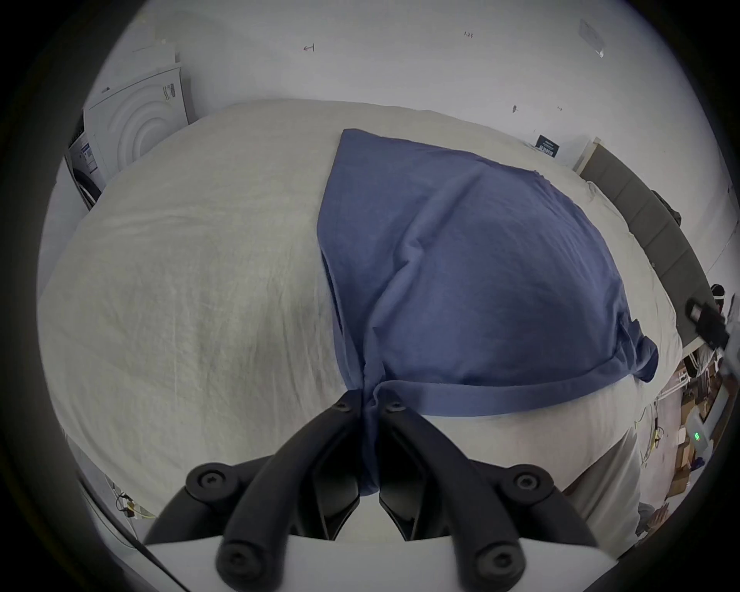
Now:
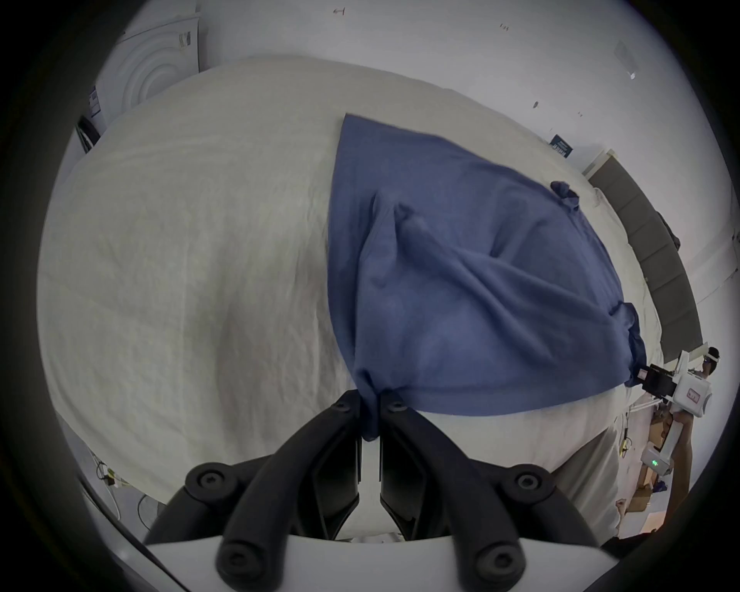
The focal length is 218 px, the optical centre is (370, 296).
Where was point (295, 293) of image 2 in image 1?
[257, 359]
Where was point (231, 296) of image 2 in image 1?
[210, 363]
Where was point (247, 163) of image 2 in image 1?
[219, 236]
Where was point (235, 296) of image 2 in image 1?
[213, 363]
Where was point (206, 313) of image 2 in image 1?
[193, 376]
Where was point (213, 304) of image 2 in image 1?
[197, 369]
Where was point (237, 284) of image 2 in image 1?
[214, 353]
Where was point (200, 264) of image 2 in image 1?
[186, 336]
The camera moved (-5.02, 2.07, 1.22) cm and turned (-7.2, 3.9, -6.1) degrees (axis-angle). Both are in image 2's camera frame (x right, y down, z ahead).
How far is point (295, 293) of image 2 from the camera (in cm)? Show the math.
Match in image 1: (257, 359)
Lens distortion: too large to triangulate
Estimated depth ≈ 12.9 cm
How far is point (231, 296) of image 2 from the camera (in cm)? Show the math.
Match in image 1: (210, 363)
Lens distortion: too large to triangulate
Estimated depth ≈ 11.7 cm
